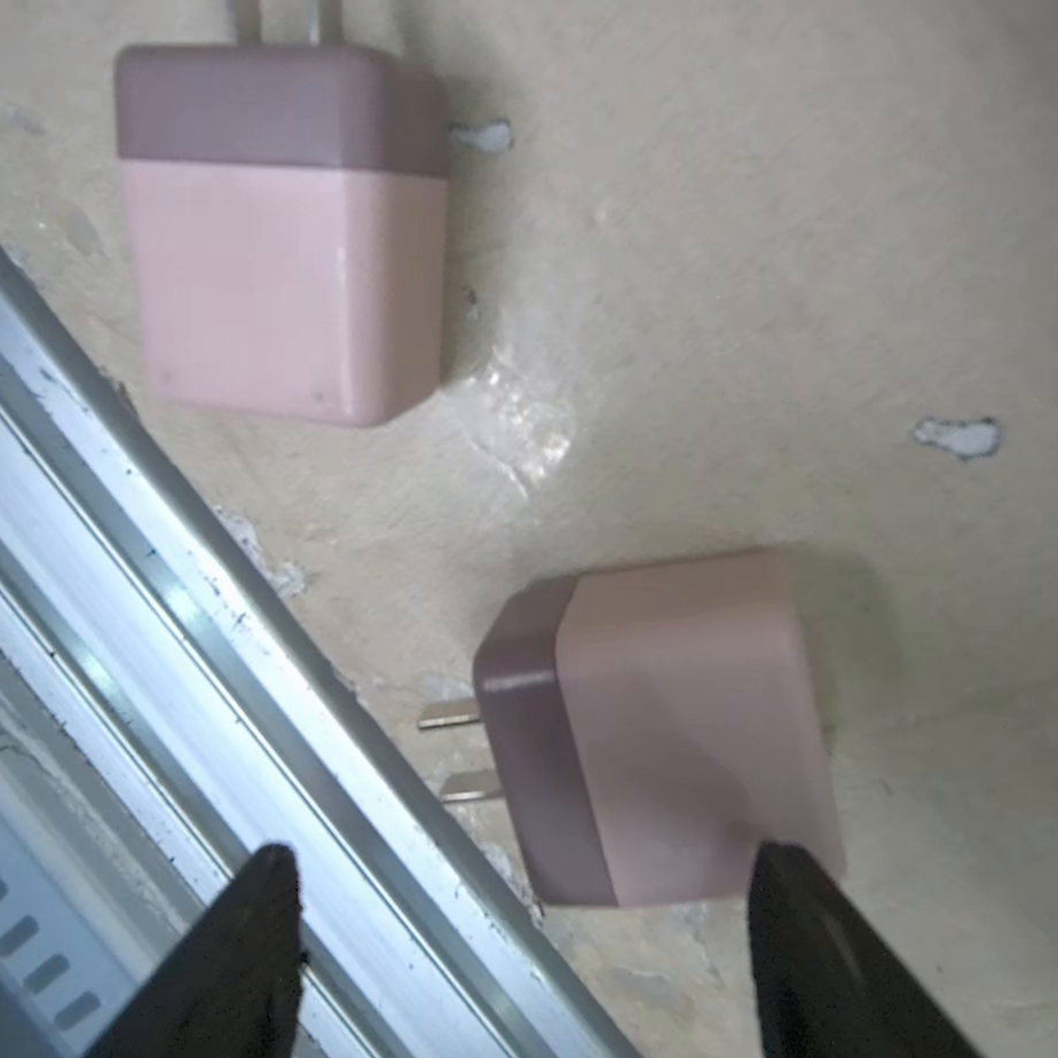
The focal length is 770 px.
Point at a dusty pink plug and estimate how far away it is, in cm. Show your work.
Location: (285, 145)
Edge pixels: (121, 176), (446, 168)
Size in the image = √((446 − 121)² + (176 − 168)²) = 325 px
Actual size ≈ 4.4 cm
Distance from the camera = focal length × actual size / size in the image = 770 × 4.4 / 325 = 10.4 cm
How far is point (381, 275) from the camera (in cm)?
10.2
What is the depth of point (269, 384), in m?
0.108
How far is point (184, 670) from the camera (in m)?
0.158
